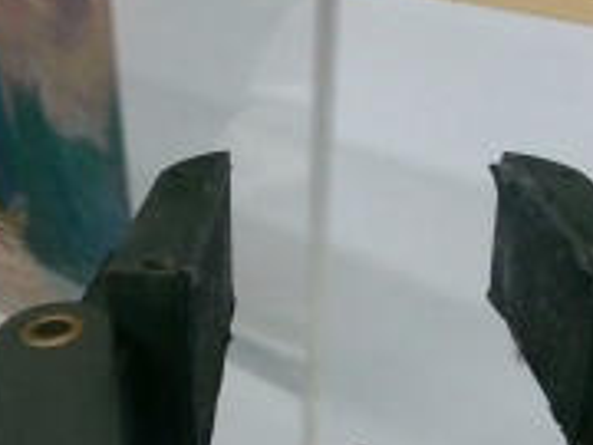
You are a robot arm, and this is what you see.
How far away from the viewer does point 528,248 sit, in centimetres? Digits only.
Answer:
9.0
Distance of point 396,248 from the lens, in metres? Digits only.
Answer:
0.331
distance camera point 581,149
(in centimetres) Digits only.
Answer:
36.3
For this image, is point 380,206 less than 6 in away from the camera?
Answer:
No
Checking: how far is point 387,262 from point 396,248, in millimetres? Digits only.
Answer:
10
